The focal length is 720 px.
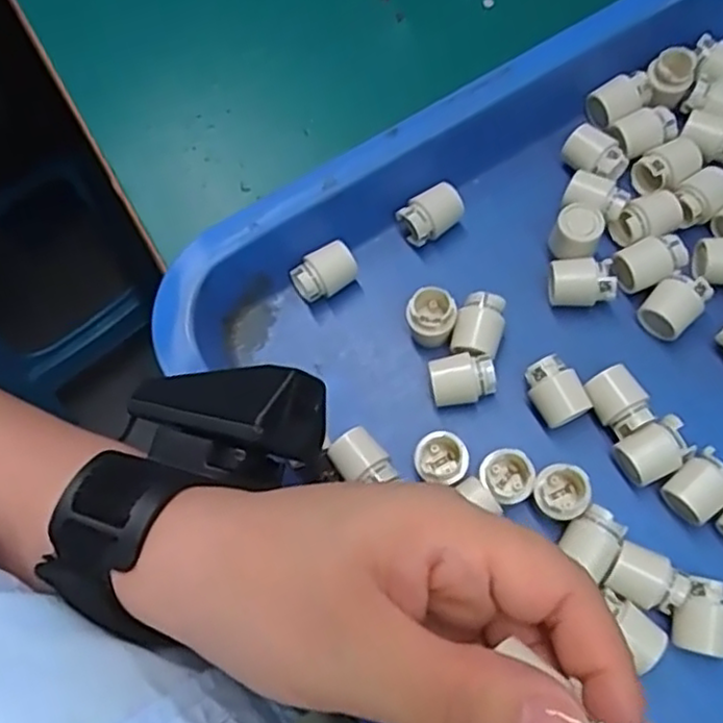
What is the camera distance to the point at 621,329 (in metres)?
0.322

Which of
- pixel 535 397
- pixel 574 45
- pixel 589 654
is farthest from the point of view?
pixel 574 45

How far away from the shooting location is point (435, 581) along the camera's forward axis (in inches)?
6.96

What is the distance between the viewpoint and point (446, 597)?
0.179 m

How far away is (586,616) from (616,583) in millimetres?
117

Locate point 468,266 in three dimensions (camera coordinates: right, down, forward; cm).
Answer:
(5.1, -4.6, 34.4)

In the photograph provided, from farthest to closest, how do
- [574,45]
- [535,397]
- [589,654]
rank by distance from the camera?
[574,45]
[535,397]
[589,654]

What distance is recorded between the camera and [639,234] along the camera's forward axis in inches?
12.68

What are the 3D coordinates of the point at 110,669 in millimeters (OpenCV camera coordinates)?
(-65, 80, 186)

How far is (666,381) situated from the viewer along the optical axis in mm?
316

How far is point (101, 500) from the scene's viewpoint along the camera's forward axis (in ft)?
0.676

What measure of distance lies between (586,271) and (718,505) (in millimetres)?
109

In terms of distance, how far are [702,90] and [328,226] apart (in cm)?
19.5

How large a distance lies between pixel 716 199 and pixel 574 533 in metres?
0.169

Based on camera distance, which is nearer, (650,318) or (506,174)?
(650,318)

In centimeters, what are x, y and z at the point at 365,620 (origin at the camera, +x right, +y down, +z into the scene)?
(0.1, 6.1, 16.9)

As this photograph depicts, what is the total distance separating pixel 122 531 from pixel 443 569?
0.292 ft

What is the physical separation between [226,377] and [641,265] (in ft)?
0.627

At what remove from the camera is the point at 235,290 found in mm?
320

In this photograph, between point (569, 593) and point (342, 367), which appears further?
point (342, 367)

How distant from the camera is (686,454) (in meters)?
0.288

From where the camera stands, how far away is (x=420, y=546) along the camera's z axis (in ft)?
0.574

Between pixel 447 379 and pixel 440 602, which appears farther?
pixel 447 379
